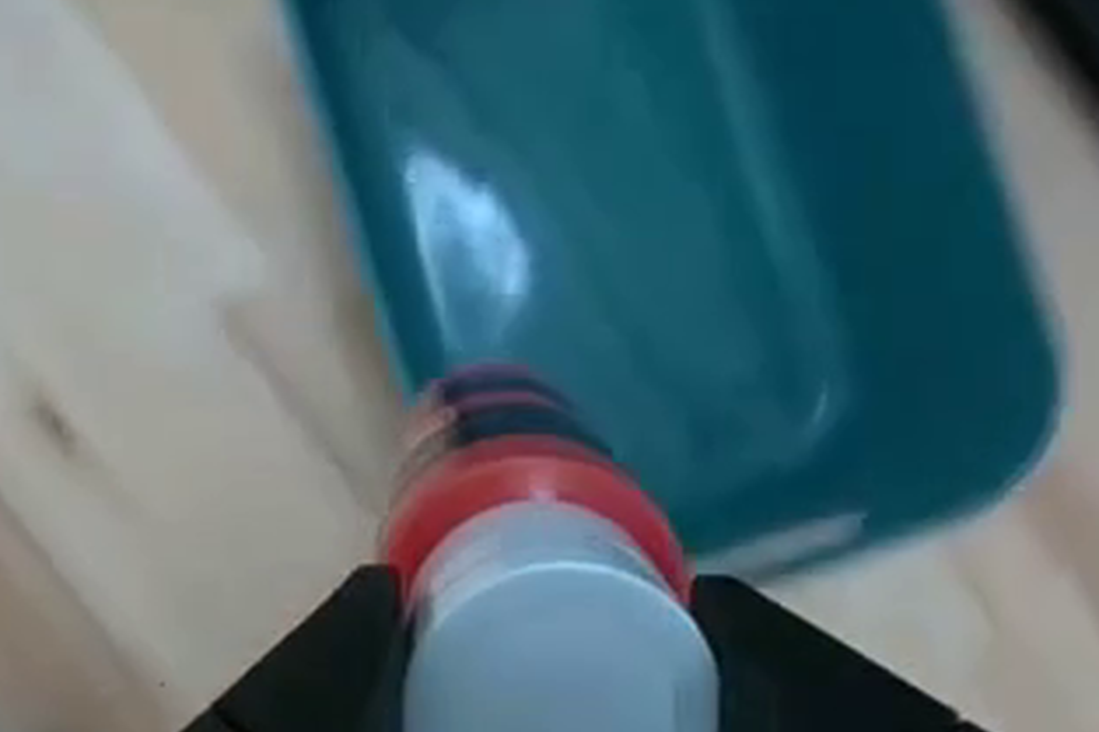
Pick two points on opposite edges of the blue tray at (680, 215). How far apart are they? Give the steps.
Real size ≈ 15.2 cm
Edge pixels: (357, 234), (951, 58)
Apparent size = √((951 - 357)² + (234 - 58)²) = 620 px
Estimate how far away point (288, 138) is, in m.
0.320
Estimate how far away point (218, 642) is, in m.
0.311
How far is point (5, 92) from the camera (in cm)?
31.4
